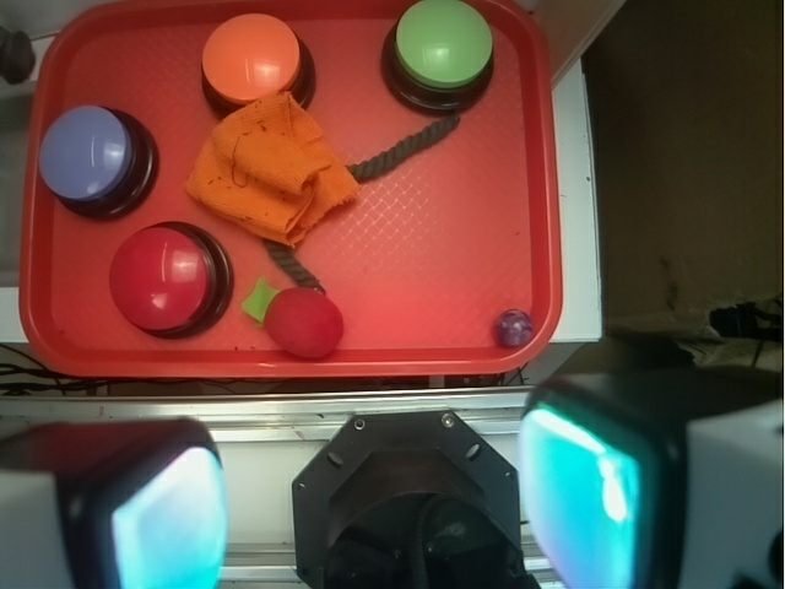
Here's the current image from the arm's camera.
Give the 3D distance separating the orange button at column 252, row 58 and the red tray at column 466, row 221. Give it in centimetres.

19.5 centimetres

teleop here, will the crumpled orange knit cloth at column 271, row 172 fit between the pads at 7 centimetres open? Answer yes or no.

no

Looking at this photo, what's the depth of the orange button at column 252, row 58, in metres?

Maybe 0.280 metres.

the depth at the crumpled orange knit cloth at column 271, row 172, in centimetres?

Depth: 25.0 centimetres.

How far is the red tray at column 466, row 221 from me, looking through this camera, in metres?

Maybe 0.305 metres.

